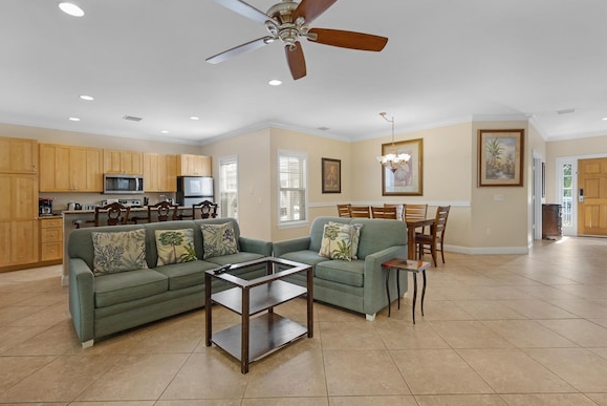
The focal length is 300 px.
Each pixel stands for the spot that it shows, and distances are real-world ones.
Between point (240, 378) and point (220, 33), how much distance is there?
2794mm

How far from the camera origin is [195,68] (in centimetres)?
336

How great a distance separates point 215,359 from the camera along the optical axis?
2.17 meters

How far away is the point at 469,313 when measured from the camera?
298 cm

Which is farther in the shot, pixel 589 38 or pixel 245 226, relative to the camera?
pixel 245 226

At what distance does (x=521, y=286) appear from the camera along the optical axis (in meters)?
3.76

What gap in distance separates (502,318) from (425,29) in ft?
9.07

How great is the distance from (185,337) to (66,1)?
277 centimetres

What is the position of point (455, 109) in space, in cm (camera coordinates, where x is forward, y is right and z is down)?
(523, 265, -163)

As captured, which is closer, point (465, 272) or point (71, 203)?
point (465, 272)

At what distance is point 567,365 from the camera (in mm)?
2090

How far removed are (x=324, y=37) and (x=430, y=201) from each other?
4950mm

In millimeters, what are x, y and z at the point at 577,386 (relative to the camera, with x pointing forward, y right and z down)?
(1867, 1687, 1132)

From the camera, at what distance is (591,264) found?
4.83m

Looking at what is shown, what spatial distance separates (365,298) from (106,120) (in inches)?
219

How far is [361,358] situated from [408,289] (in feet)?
5.45

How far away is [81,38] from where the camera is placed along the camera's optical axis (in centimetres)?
268

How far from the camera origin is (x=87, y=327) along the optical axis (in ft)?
7.51

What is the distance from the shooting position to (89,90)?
396cm

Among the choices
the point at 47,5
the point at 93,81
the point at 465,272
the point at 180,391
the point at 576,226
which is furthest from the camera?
the point at 576,226

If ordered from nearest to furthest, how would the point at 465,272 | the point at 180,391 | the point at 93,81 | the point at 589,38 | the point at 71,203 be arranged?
the point at 180,391
the point at 589,38
the point at 93,81
the point at 465,272
the point at 71,203

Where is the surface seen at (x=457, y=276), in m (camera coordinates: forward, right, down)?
(4.22, 2.16, 1.03)
